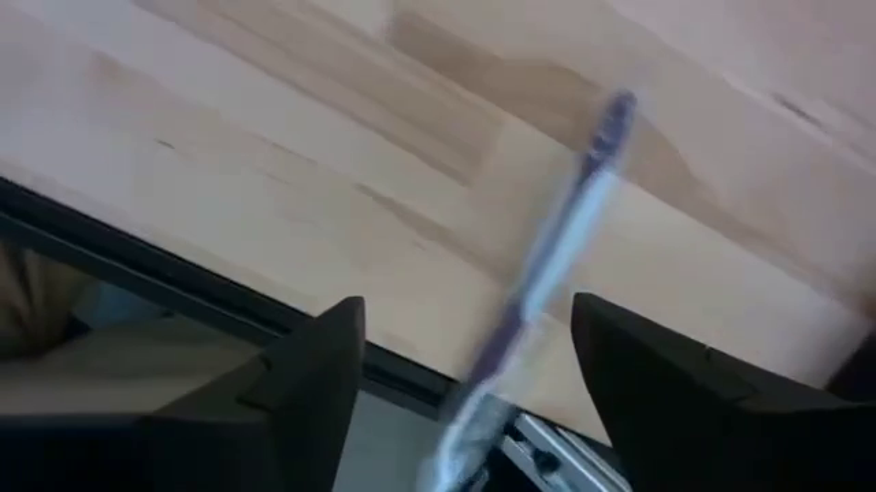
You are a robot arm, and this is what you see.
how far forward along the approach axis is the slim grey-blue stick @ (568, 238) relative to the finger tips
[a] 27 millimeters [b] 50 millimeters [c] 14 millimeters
b
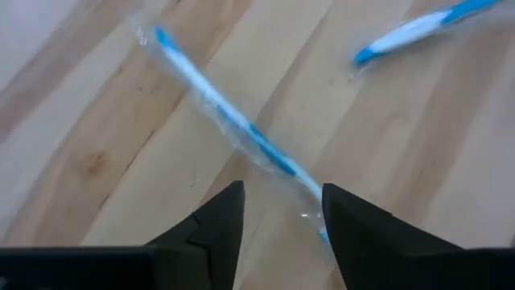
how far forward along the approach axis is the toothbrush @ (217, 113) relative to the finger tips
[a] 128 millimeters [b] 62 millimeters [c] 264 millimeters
b
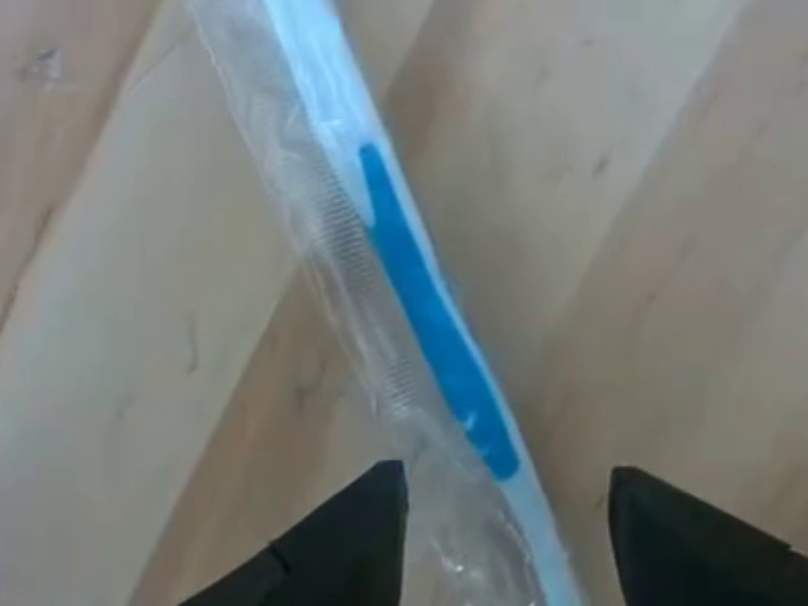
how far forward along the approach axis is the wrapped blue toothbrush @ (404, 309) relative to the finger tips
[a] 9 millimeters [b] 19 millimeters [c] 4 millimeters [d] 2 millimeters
b
